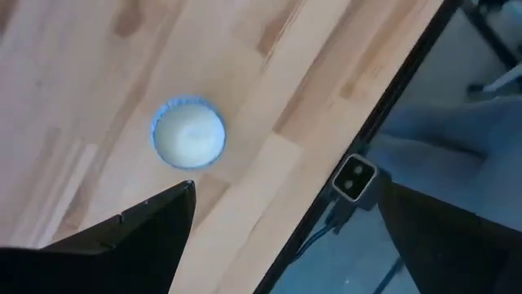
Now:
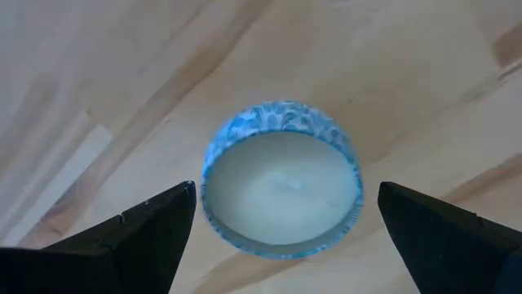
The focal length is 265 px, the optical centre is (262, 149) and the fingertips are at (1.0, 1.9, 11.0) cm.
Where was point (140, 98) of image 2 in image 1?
[107, 121]
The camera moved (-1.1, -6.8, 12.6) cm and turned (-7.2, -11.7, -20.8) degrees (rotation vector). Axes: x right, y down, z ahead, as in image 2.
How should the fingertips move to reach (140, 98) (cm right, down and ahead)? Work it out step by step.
In image 1: (107, 121)
Lens distortion: small
With the camera's turn undone = (107, 121) rotated by (7.2, 11.7, 20.8) degrees = (192, 50)
Parallax in x = 192 − 140 = 52 px
Pixels from centre = 192 − 262 = -70 px
Depth = (focal length × move right − pixels from centre × move ahead) ÷ parallax = (265 × (-1.1) − (-70) × 12.6) ÷ 52 = (-291.5 − (-882)) ÷ 52 = 590.5 ÷ 52 = 11.4 cm
Right of the camera = (x − centre x) × depth ÷ focal length = (140 − 262) × 11.4 ÷ 265 = -5.2 cm
Down from the camera = (y − centre y) × depth ÷ focal length = (98 − 149) × 11.4 ÷ 265 = -2.2 cm
Offset = (right, down, depth) − fingertips = (-5.2, -2.2, 11.4) − (1.0, 1.9, 11.0) = (-6.2, -4.1, 0.4) cm
Would closing now pinch that exact spot? no
